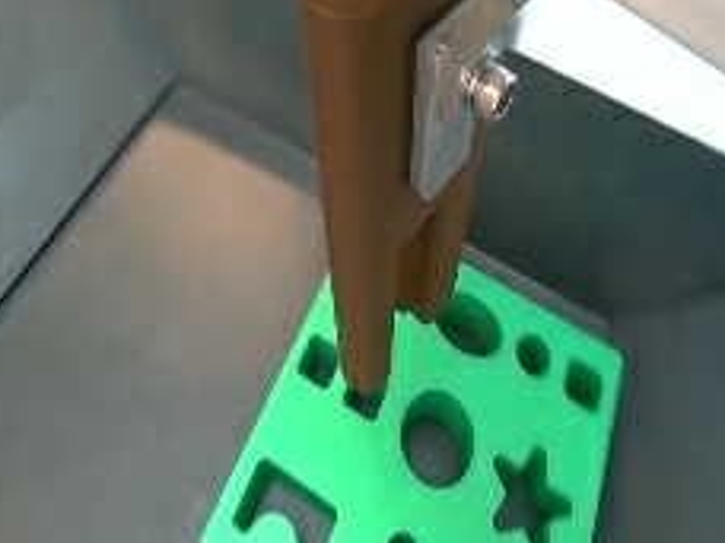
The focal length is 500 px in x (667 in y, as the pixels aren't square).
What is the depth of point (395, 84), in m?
0.121
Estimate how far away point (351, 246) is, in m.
0.156
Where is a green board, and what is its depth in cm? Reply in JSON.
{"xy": [465, 490], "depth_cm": 33.8}
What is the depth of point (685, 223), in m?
0.380
